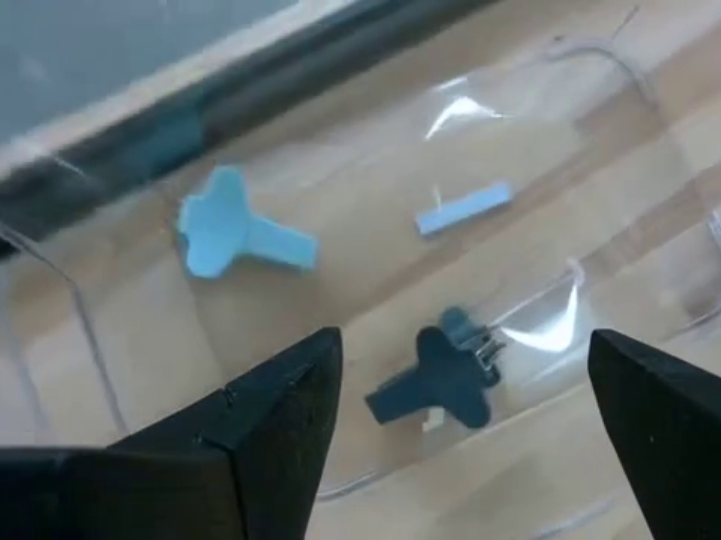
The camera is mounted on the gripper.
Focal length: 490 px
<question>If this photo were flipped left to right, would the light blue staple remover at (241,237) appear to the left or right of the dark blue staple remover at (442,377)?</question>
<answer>Right.</answer>
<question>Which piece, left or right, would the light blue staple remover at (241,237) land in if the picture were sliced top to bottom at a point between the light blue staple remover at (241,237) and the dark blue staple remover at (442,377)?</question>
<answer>Left.</answer>
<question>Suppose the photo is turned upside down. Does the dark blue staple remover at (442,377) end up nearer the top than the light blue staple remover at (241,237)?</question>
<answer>Yes.</answer>
